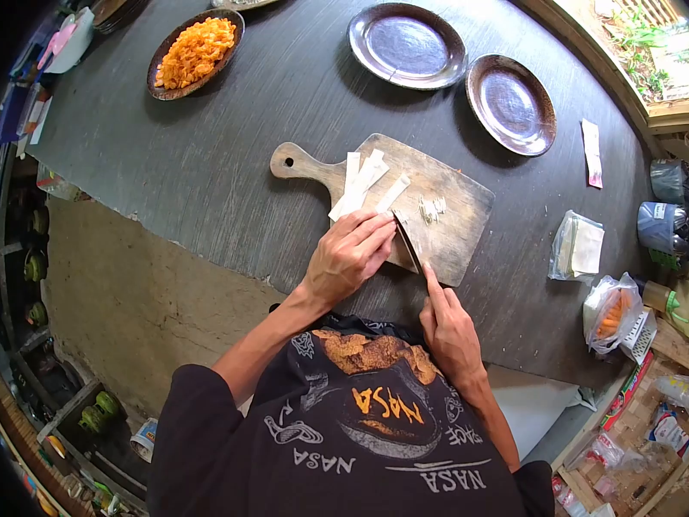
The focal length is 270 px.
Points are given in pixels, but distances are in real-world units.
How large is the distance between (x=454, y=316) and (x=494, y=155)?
0.269m

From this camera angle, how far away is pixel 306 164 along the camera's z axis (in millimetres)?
336

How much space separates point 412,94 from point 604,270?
1.993ft

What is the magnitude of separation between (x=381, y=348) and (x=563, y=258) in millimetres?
395

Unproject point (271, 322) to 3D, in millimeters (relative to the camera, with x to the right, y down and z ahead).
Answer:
(-100, 85, 341)

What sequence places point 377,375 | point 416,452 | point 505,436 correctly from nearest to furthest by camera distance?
point 416,452, point 377,375, point 505,436

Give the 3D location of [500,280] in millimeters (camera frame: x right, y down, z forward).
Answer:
(265, 36, 395)

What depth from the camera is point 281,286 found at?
38.1cm

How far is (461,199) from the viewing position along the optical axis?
1.158 feet

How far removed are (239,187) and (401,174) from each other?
230 mm

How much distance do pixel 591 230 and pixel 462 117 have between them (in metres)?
0.352

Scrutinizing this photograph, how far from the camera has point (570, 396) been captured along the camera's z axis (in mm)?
624

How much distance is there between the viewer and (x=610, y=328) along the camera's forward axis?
35.3cm

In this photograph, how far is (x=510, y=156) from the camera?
36.0 cm

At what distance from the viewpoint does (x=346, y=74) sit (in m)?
0.324

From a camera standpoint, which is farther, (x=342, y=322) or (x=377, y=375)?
(x=342, y=322)

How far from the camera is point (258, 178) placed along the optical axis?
0.350 metres

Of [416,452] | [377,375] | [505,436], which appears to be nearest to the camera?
[416,452]

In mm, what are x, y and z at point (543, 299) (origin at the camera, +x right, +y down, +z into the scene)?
(391, 79, 409)

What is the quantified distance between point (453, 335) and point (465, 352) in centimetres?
3.3

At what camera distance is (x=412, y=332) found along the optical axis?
15.68 inches

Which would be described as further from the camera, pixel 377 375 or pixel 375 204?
pixel 375 204
